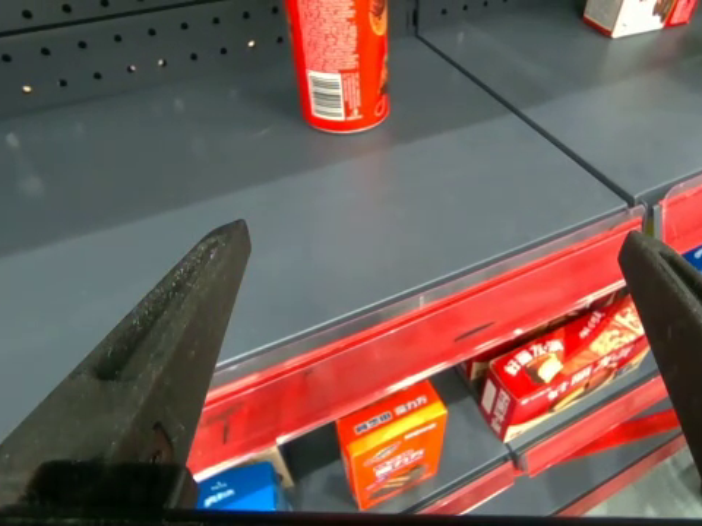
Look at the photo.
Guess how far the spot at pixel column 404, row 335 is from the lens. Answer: roughly 9.7 in
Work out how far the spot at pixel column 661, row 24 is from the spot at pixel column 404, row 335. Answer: roughly 17.1 in
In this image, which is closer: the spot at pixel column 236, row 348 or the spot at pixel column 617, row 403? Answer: the spot at pixel column 236, row 348
